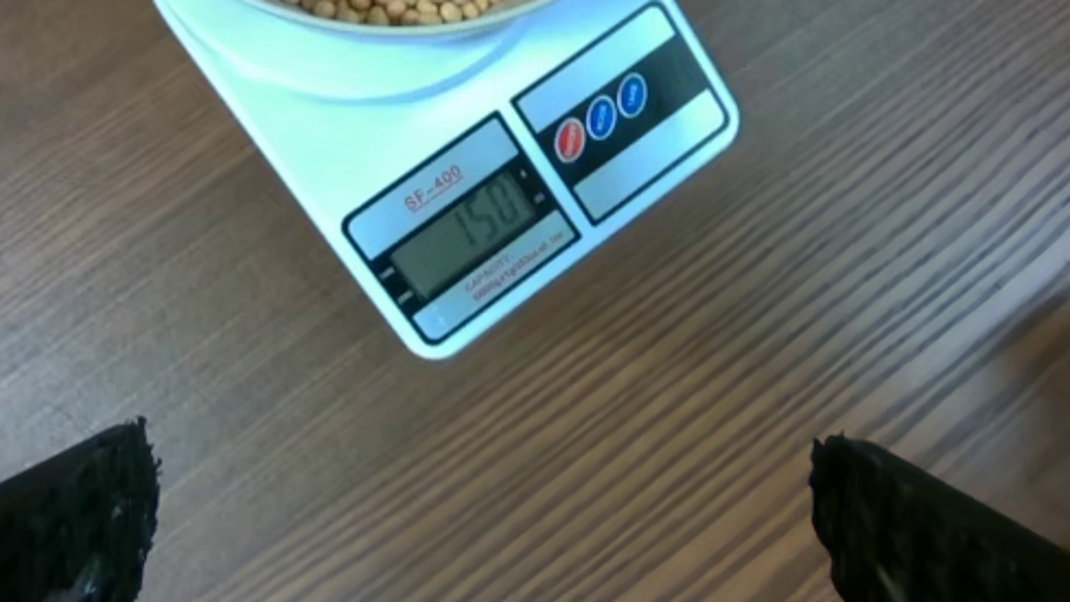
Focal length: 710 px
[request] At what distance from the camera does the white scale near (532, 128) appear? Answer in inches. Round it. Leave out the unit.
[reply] 10
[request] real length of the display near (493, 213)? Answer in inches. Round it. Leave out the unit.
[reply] 2
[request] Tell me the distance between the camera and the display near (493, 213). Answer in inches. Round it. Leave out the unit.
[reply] 10
